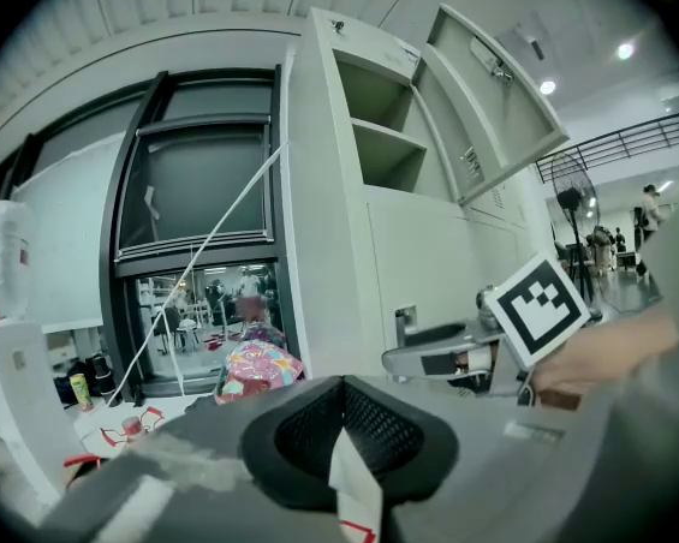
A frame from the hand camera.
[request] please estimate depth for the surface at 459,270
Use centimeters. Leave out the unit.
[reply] 29.9
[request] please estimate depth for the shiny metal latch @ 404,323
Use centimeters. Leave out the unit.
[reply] 23.2
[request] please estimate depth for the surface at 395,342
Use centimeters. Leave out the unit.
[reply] 22.4
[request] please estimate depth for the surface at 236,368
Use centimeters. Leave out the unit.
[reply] 51.2
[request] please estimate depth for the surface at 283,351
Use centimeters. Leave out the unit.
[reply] 64.3
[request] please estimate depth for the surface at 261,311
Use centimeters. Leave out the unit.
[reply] 101.6
